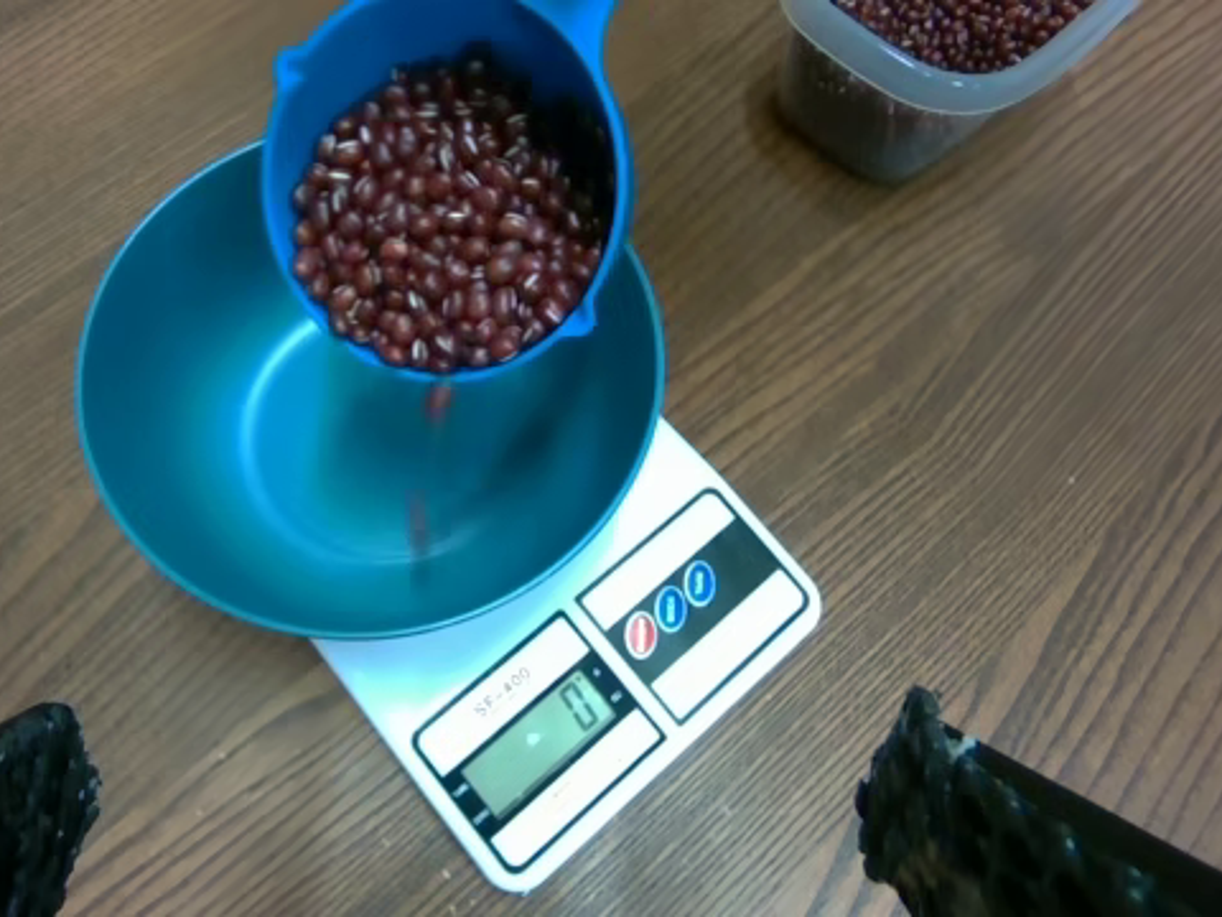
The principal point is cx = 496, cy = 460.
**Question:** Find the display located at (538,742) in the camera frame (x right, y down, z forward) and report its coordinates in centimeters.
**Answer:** (1.5, 9.4, 27.4)

